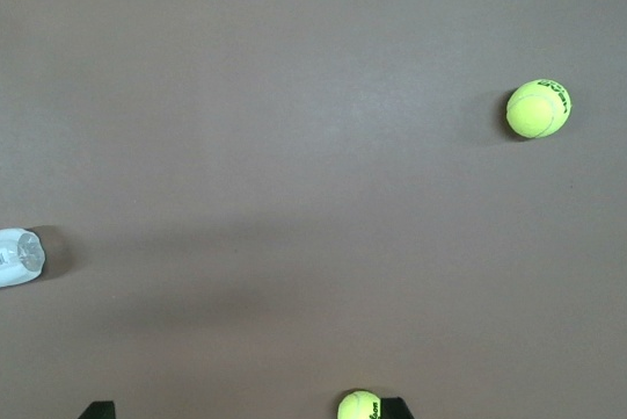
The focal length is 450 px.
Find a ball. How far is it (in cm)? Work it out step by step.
Location: (539, 107)
Edges: (538, 80), (538, 137)
Size in the image = 137 − 80 = 57 px
Real size ≈ 6.4 cm
Depth = focal length × real size ÷ size in the image = 450 × 6.4 ÷ 57 = 50.5 cm
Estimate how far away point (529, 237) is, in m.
0.591
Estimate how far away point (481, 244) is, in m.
0.596
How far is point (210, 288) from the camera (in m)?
0.628
